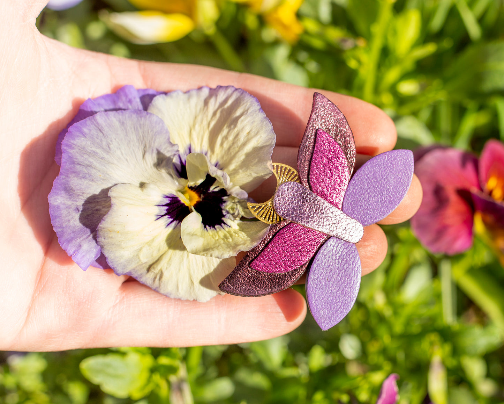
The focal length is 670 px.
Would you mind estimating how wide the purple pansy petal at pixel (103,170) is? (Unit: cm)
3.5 centimetres

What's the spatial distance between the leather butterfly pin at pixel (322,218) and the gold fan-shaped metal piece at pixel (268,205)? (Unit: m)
0.016 metres

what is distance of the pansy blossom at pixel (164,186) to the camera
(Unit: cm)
19.7 centimetres

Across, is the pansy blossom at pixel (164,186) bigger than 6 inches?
no

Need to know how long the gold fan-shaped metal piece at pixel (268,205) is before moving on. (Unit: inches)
0.7 inches

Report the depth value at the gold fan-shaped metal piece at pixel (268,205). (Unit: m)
0.191 metres

